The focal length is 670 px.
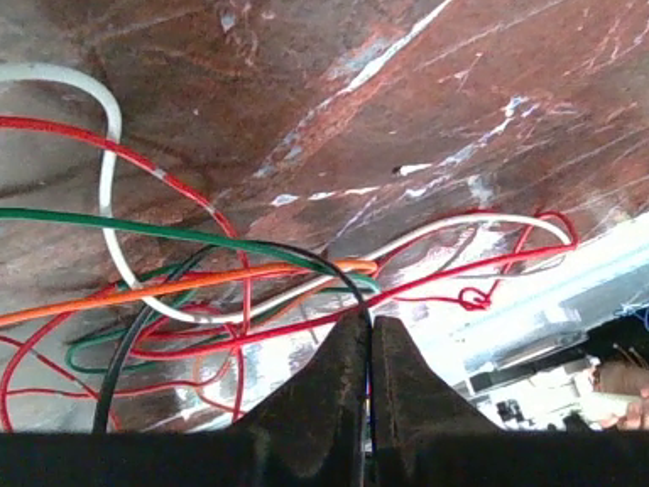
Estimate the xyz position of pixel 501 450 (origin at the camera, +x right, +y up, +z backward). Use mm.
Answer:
(9, -10, -32)

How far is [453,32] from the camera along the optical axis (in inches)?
4.23

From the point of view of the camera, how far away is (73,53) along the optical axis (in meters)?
0.085

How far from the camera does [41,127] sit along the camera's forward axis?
9.4 centimetres

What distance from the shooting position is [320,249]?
7.62 inches

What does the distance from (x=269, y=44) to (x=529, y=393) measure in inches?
42.08

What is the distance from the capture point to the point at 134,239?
0.145 m

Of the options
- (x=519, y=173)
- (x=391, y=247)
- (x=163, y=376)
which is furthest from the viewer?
(x=163, y=376)

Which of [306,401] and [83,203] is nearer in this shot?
[306,401]

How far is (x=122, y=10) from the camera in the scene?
0.081 metres

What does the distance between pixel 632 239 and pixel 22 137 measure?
0.314 meters

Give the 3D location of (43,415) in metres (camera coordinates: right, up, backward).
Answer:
(-0.109, -0.067, -0.266)

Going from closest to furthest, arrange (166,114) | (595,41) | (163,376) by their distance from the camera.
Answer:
(166,114) → (595,41) → (163,376)

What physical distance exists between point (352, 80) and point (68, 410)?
210 millimetres

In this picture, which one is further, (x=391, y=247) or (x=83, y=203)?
(x=391, y=247)

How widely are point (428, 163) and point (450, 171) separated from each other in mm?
12

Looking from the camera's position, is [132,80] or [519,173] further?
[519,173]

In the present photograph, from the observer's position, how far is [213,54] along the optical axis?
94 mm

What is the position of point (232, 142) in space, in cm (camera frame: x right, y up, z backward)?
(-1.6, 1.8, -11.9)

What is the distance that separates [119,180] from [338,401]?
0.188 ft

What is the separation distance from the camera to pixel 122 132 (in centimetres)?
10.5

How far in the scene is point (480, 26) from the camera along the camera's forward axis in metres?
0.108

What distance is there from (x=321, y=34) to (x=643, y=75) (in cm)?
8.9
